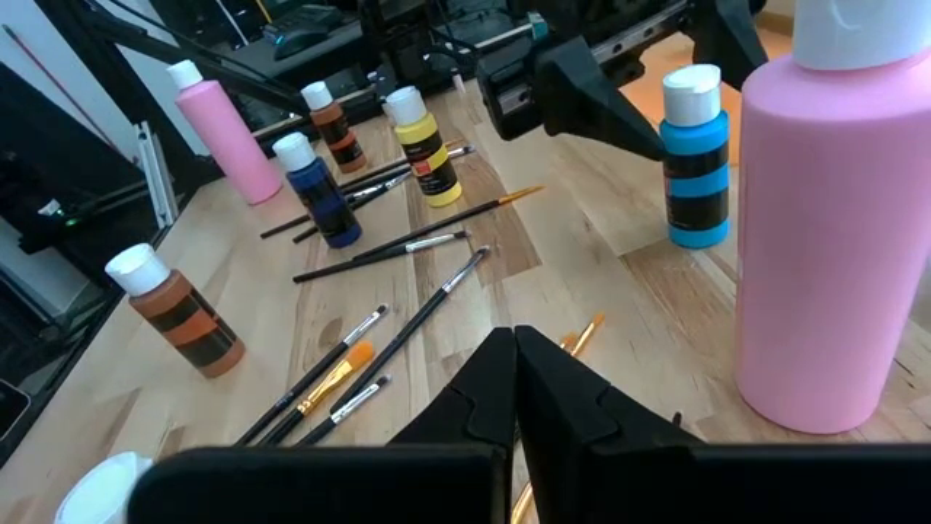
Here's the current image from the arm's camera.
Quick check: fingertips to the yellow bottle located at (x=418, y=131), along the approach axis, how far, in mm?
around 285 millimetres
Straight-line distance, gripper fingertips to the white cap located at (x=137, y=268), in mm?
around 275 millimetres
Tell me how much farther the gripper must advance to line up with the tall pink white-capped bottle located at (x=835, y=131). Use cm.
around 2.3 centimetres
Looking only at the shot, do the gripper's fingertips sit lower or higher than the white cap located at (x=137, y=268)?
lower
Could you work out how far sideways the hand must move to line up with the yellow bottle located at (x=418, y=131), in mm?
left: 56 millimetres
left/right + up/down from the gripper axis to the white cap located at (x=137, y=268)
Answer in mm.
left: 214 millimetres, down: 47 millimetres
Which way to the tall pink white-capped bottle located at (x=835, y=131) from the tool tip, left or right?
right
